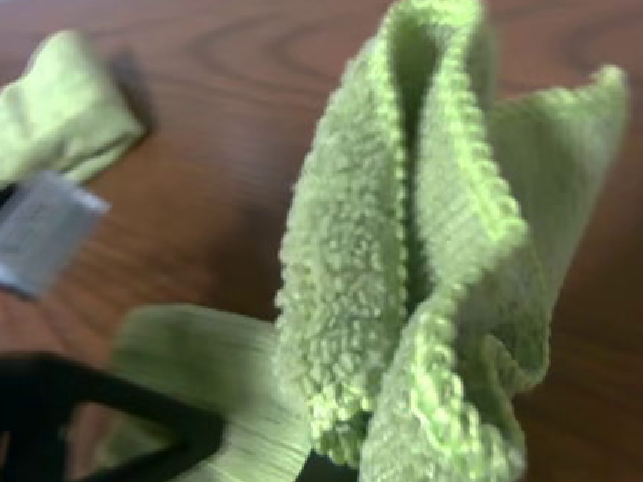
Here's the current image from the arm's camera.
Question: How far back is the point at x=491, y=15 relative to the point at x=52, y=206, as seen by the camera?
1. 24.3 centimetres
2. 11.1 centimetres
Answer: 2

Question: Report the depth value at the point at x=298, y=104.
1. 56.3 centimetres
2. 32.3 centimetres
3. 18.6 centimetres
4. 10.7 centimetres
Answer: 2

Question: How far is the point at x=219, y=319 from the point at x=491, y=15?
1. 23.7 centimetres
2. 44.6 centimetres
3. 12.6 centimetres
4. 83.7 centimetres
Answer: 1

Question: So how much further back is the point at x=240, y=24 than the point at x=243, y=426, then?
1. 41.8 centimetres
2. 9.4 centimetres
3. 4.5 centimetres
4. 19.8 centimetres
Answer: 4

Question: Estimate the distance between the camera and the point at x=6, y=52.
1. 28.4 centimetres
2. 6.0 centimetres
3. 61.6 centimetres
4. 13.1 centimetres
Answer: 3

